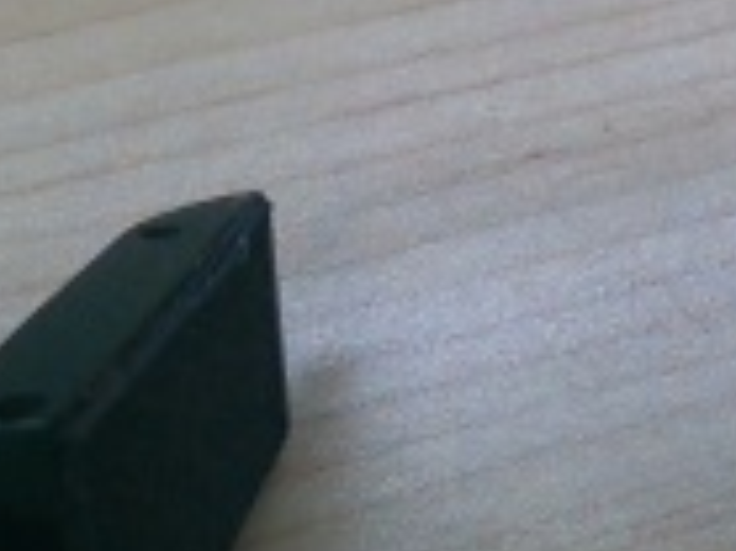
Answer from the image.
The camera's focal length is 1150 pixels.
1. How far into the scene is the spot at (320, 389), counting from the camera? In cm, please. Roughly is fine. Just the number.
11
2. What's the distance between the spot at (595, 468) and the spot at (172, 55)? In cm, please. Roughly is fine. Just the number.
6
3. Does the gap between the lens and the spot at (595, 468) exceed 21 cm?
nope
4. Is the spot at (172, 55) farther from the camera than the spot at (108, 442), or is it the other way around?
spot at (172, 55)
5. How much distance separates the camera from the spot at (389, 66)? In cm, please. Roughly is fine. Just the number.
12
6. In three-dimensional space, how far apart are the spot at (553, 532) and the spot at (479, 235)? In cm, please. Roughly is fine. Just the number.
3
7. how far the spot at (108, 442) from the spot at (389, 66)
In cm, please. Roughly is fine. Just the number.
7
